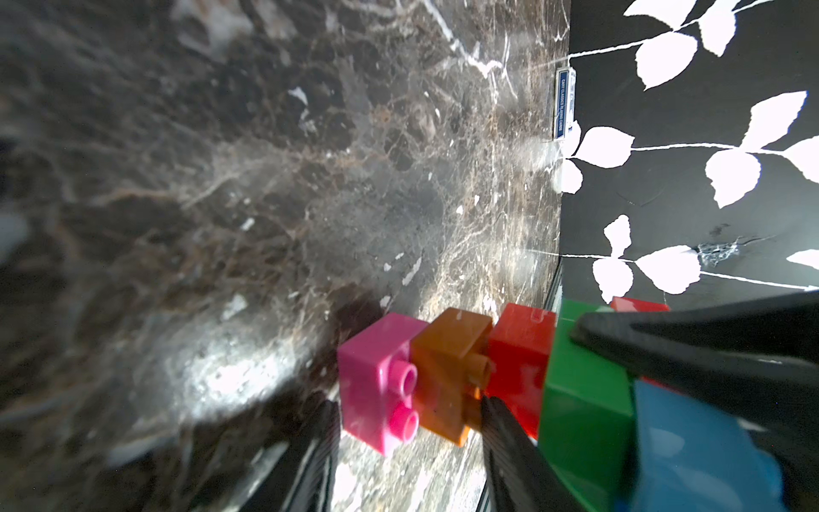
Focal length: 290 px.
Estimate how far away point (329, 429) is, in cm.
8.9
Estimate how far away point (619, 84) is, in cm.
54.1
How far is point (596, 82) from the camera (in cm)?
55.6
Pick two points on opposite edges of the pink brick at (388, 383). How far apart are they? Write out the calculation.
Actual span ≈ 2.6 cm
Edge pixels: (339, 379), (415, 386)
Apparent span = √((415 − 339)² + (386 − 379)²) = 76 px
